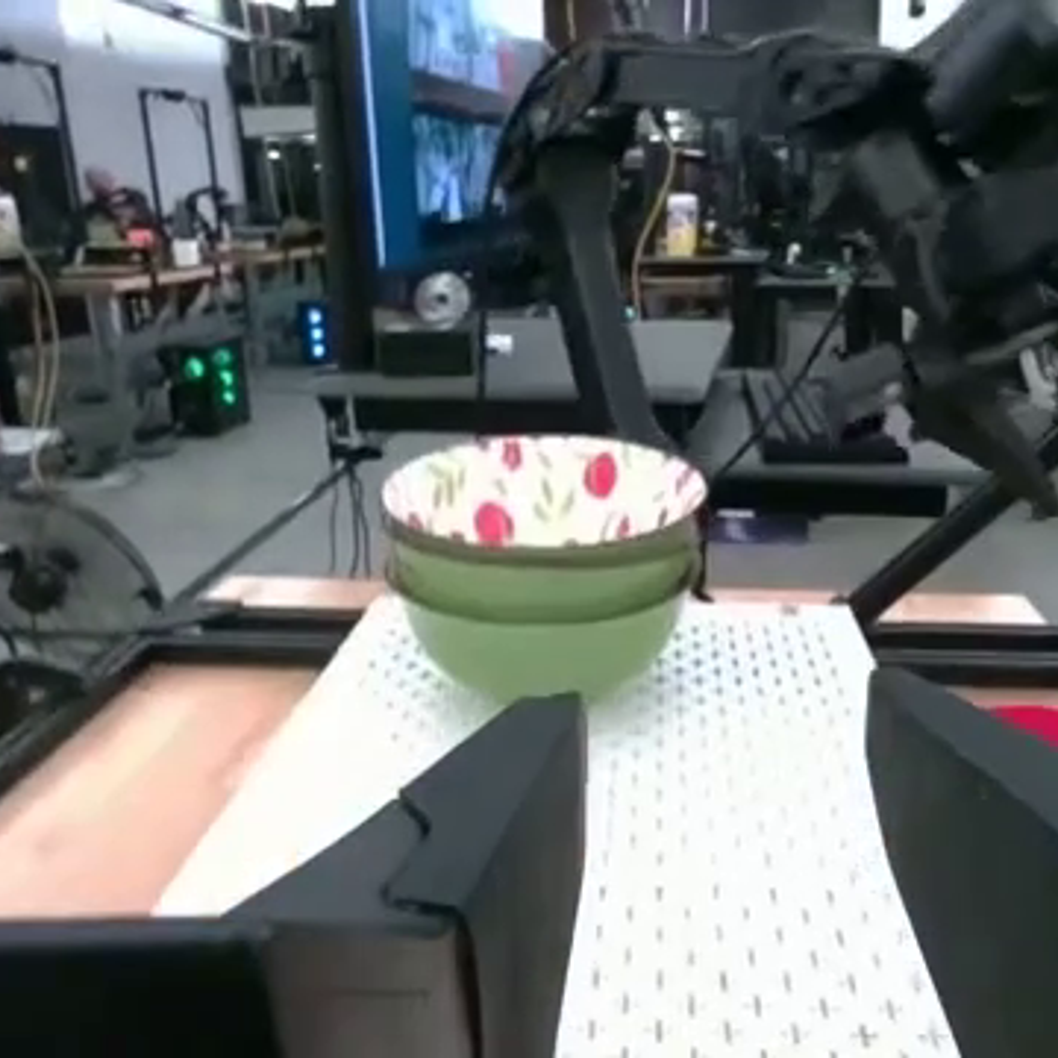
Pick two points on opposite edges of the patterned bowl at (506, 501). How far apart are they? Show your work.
Physical size ≈ 12.1 cm
Opposite edges: (383, 501), (703, 501)
Apparent size = 703 - 383 = 320 px
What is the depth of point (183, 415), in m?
5.05
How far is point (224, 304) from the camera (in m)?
5.68
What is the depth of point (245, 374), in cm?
529.3
